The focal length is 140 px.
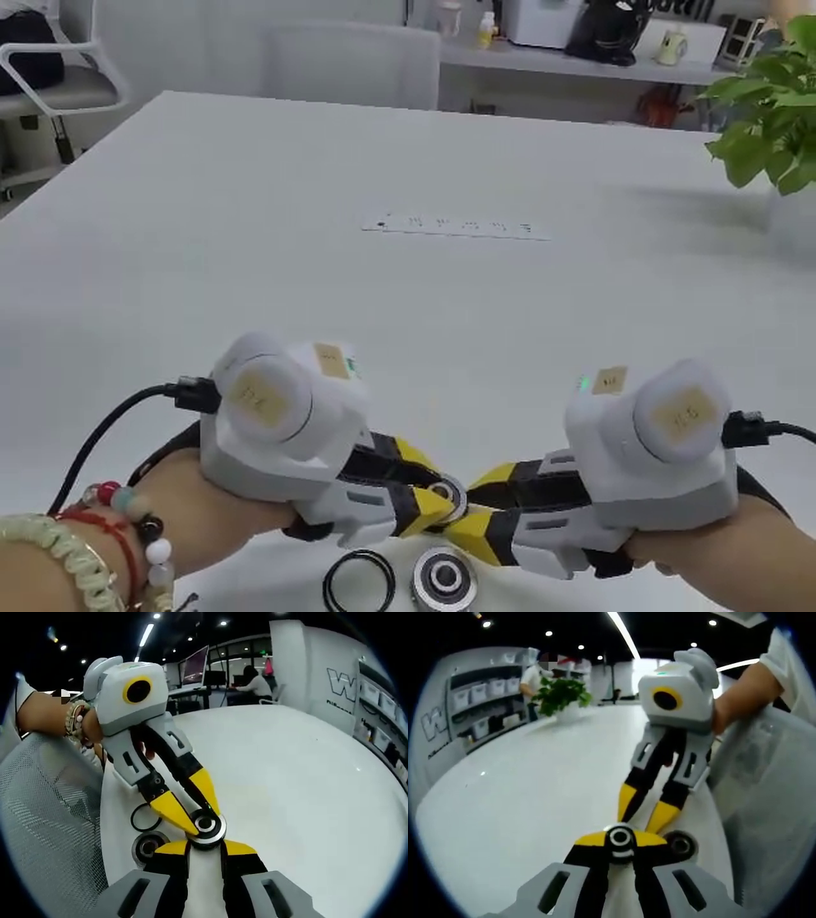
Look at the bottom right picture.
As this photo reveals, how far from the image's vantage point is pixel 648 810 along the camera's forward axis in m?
0.17

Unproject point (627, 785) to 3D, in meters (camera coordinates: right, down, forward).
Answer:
(0.017, 0.023, 0.149)

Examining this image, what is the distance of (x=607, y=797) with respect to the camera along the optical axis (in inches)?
7.88

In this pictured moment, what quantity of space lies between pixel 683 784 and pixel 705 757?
0.117ft

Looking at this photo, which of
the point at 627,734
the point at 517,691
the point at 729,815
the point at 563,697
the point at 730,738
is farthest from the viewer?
the point at 517,691

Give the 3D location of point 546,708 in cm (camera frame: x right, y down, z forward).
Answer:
(-37.7, -32.0, 66.5)

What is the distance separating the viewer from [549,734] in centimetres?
56.7

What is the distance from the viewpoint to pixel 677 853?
9.5cm

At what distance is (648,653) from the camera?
3605 millimetres

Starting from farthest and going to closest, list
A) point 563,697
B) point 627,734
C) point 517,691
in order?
point 517,691 → point 563,697 → point 627,734

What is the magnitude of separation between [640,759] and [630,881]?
0.14 meters

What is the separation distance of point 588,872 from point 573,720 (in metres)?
0.83

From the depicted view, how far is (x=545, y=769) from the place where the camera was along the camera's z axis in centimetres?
28.2

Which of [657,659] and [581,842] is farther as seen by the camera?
[657,659]

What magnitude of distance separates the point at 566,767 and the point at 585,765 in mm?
43

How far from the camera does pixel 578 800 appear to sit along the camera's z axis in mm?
196

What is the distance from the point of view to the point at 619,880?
9.3 centimetres

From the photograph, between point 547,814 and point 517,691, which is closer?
point 547,814

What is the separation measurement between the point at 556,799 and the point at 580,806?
0.04 metres

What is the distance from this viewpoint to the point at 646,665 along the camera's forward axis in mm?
3836

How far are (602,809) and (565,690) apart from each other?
2.201 ft

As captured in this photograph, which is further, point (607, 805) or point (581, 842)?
point (607, 805)

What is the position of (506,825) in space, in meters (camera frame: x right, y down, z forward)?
(-0.159, 0.089, 0.142)
